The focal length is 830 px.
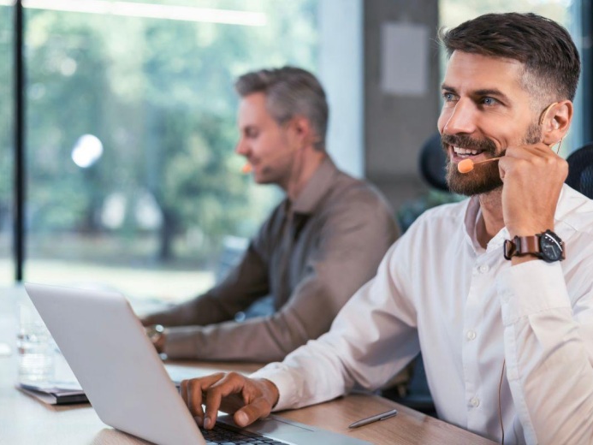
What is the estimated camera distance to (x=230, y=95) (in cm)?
434

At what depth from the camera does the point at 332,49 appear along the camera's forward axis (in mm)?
4193

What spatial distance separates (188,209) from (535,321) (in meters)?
3.24

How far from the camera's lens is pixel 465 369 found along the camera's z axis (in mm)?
1477

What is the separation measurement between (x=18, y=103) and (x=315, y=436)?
10.1ft

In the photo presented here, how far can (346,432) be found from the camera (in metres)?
1.28

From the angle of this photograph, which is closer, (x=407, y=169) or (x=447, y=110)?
(x=447, y=110)

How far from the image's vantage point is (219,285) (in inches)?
105

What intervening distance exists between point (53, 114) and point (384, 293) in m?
2.76

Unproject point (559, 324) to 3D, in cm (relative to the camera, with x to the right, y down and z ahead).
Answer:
(38, 15, 119)

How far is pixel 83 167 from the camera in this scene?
162 inches

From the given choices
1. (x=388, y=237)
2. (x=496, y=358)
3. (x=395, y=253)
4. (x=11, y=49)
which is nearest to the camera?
(x=496, y=358)

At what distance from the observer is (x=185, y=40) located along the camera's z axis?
4.24 m

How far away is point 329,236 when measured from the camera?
2.20 m

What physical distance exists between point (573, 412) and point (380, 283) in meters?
0.60

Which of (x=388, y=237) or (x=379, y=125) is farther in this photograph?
(x=379, y=125)

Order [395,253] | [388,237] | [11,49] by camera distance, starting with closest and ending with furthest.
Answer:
1. [395,253]
2. [388,237]
3. [11,49]

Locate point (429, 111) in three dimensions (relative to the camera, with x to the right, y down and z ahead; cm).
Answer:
(65, -55, 411)

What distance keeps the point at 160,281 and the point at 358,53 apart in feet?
5.07

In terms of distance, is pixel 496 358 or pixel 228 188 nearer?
pixel 496 358

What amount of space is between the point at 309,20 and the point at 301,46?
0.14 meters

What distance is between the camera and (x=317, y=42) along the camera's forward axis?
4.40 m

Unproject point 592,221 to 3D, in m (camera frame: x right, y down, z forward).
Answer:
(0.48, 0.00, 1.36)
